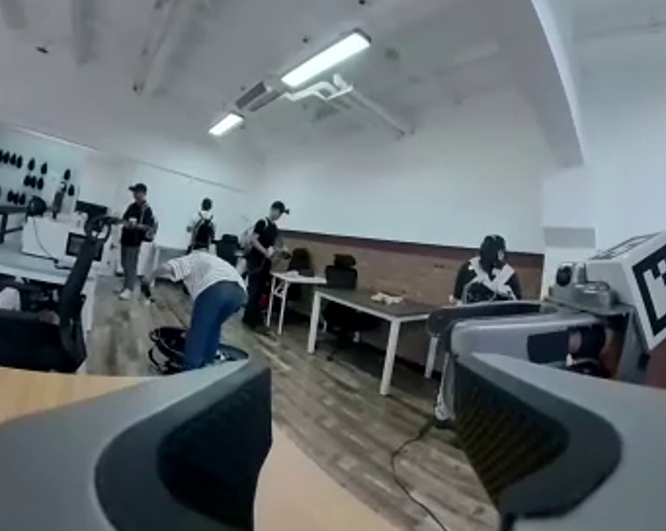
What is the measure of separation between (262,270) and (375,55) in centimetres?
286.7

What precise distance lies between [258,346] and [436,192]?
2.616m

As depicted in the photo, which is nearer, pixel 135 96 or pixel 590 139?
pixel 590 139

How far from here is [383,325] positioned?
353.1 cm

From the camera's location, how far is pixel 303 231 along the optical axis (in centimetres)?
489.6

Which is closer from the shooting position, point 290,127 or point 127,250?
point 127,250

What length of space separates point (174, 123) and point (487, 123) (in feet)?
17.556

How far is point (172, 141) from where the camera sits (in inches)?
195.41

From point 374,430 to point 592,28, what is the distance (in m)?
3.601

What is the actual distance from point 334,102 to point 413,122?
106.5 cm

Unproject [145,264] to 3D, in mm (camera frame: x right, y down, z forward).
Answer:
(-3401, 66, 4990)

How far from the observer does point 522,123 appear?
230.5 centimetres

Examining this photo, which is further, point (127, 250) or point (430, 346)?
point (127, 250)

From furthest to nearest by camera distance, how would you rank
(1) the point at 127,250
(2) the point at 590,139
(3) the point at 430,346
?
(1) the point at 127,250 → (3) the point at 430,346 → (2) the point at 590,139

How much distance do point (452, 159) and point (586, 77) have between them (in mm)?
1575

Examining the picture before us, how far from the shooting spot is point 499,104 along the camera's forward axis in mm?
2464

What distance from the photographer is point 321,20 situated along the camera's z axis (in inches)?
91.10

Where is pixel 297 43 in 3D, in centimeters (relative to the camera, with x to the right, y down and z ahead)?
(-44.7, -245.5, 273.7)

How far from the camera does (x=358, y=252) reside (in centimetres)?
395.8

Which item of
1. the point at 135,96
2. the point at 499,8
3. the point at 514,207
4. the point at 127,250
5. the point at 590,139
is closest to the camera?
the point at 499,8

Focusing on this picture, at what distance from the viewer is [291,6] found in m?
2.203

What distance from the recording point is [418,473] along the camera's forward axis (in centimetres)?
154.4

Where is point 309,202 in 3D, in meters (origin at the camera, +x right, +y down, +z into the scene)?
(-0.397, -1.042, 4.792)
